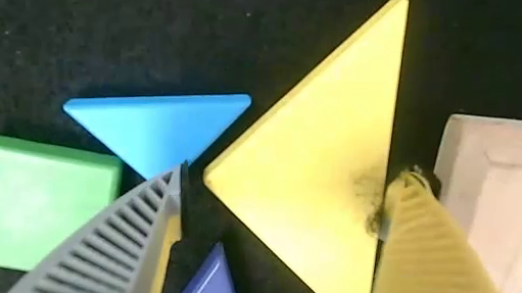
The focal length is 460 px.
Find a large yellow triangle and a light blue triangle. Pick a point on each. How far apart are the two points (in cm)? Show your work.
Large yellow triangle: pixel (300, 178), depth: about 12.2 cm
Light blue triangle: pixel (155, 134), depth: about 11.7 cm
Gap across the image: about 3.9 cm
Depth gap = 12.2 - 11.7 = 0.5 cm
Distance = sqrt(gap across the image^2 + depth gap^2) = sqrt(3.9^2 + 0.5^2) = 3.9 cm
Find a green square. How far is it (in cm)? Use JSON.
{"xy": [42, 190], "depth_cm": 11.5}
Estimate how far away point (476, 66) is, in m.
0.116
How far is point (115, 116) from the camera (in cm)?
11.6
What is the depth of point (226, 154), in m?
0.121
